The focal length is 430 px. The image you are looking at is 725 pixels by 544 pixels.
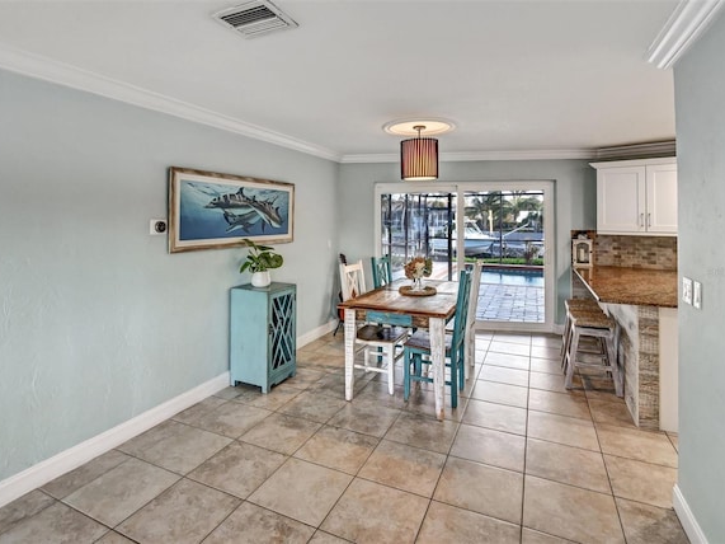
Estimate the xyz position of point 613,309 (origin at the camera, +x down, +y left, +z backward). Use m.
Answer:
(0.34, -2.27, -3.96)

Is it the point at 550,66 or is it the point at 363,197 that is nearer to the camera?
the point at 550,66

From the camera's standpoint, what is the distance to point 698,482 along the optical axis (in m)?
1.91

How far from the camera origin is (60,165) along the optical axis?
2.34m

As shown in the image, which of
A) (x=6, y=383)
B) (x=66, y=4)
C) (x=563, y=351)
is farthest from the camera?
(x=563, y=351)

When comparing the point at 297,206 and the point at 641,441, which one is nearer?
the point at 641,441

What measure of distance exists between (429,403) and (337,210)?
122 inches

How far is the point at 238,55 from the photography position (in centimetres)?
222

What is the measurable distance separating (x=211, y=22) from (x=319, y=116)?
1.69 metres

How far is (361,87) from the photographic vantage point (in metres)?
2.75

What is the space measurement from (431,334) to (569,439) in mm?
1106

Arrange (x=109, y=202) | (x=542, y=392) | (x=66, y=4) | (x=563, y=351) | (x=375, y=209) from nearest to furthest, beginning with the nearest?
(x=66, y=4) → (x=109, y=202) → (x=542, y=392) → (x=563, y=351) → (x=375, y=209)

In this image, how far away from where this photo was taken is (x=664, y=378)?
294 cm

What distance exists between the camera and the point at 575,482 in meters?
2.39

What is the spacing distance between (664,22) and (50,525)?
12.0 ft

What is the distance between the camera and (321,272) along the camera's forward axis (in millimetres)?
5285

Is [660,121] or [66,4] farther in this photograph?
[660,121]

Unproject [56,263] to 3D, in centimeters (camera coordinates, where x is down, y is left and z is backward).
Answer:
(-5, 172, -234)

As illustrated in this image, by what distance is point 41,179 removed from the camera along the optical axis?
2.25 m

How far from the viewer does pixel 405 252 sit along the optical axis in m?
5.85

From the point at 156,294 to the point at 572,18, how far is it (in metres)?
2.90

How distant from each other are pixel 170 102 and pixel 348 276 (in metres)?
1.98

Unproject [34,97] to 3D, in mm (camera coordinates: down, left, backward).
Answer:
(-931, 1749, -2219)
